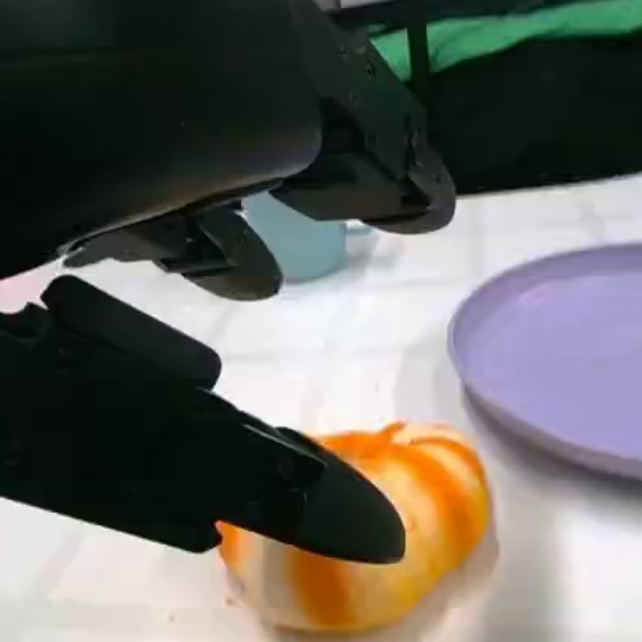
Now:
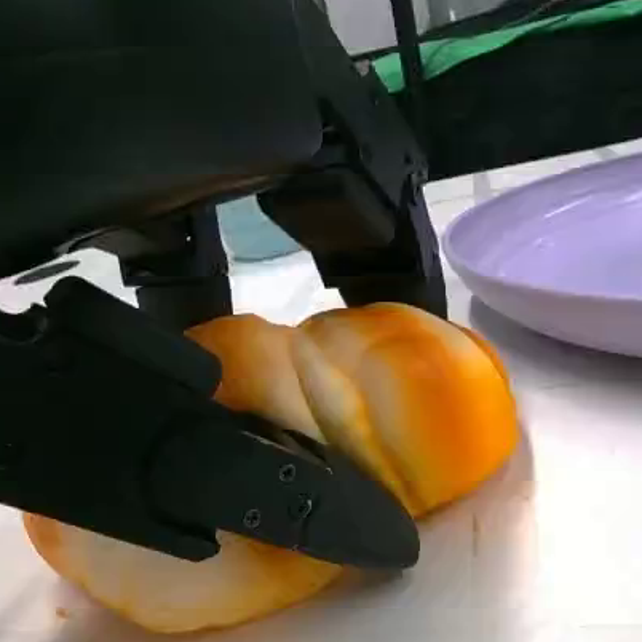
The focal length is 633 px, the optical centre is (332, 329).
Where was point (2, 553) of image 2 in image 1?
[164, 557]
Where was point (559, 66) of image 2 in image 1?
[556, 74]
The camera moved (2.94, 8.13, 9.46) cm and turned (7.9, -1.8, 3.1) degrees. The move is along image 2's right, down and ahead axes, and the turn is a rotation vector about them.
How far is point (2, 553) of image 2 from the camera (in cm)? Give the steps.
Same point in image 1: (164, 557)
Lens distortion: small
Without the rotation = (164, 557) rotated by (-7.9, 1.8, -3.1) degrees = (191, 668)
Disparity in x = 191 - 2 = 189 px
Pixels from centre = 191 - 332 = -141 px
Depth = (focal length · move right - pixels from centre · move ahead) / disparity = (633 · 2.94 - (-141) · 9.46) / 189 = (1861.02 - (-1333.86)) / 189 = 3194.88 / 189 = 16.9 cm
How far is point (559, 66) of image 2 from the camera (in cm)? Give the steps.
Same point in image 1: (556, 74)
Lens distortion: small
Without the rotation = (556, 74) rotated by (-7.9, 1.8, -3.1) degrees = (556, 157)
Disparity in y = 157 - 66 = 91 px
Pixels from centre = 157 - 329 = -172 px
Depth = (focal length · move down - pixels from centre · move ahead) / disparity = (633 · 8.13 - (-172) · 9.46) / 91 = (5146.29 - (-1627.12)) / 91 = 6773.41 / 91 = 74.4 cm
